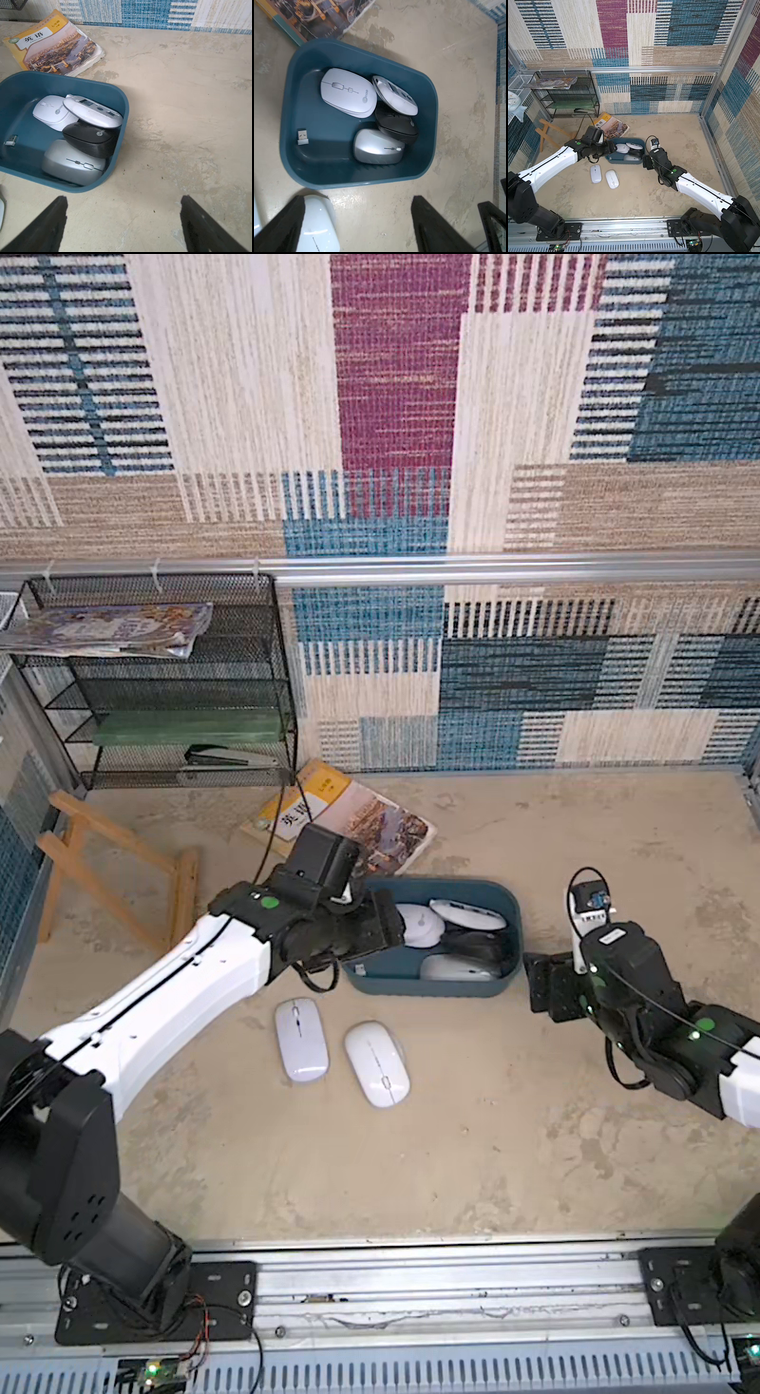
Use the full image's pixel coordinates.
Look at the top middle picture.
The silver mouse near x=377, y=146 appears at a camera distance of 9.4 inches.
Between the black mouse near x=397, y=128 and the small USB dongle near x=302, y=137, the one closer to the camera is the small USB dongle.
The camera is separated from the upturned white mouse near x=395, y=96 by 9.0 inches.
